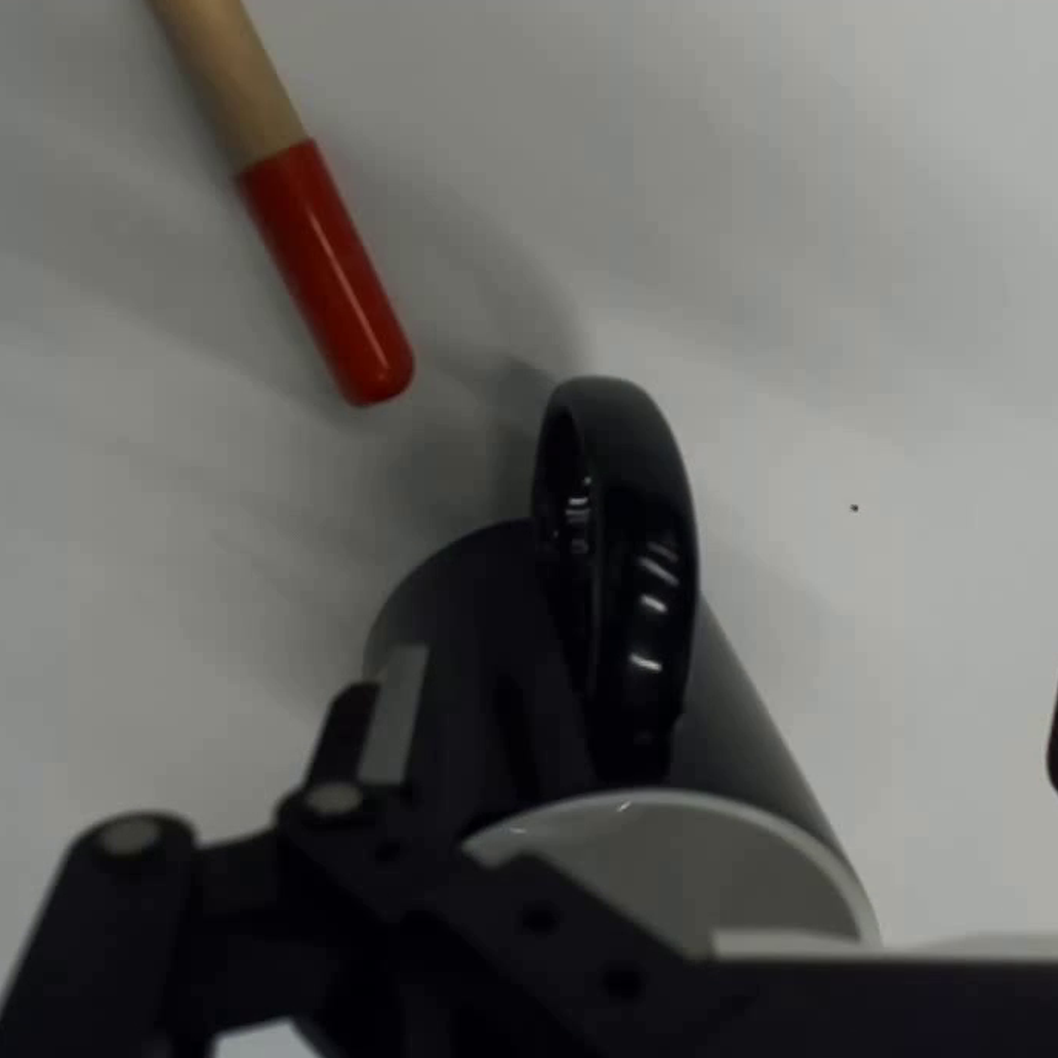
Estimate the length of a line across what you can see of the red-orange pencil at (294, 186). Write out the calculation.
Physical size: about 1.7 cm
Edge pixels: (249, 209), (328, 171)
Apparent size = sqrt((328 - 249)^2 + (209 - 171)^2) = 88 px
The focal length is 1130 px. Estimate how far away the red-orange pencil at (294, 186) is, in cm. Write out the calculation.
Depth = focal length * physical size / apparent size = 1130 * 1.7 / 88 = 21.8 cm
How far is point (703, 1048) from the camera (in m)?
0.08
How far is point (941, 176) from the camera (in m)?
0.24
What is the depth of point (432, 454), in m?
0.26
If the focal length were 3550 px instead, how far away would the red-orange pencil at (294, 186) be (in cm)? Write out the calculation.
Depth = focal length * physical size / apparent size = 3550 * 1.7 / 88 = 68.6 cm
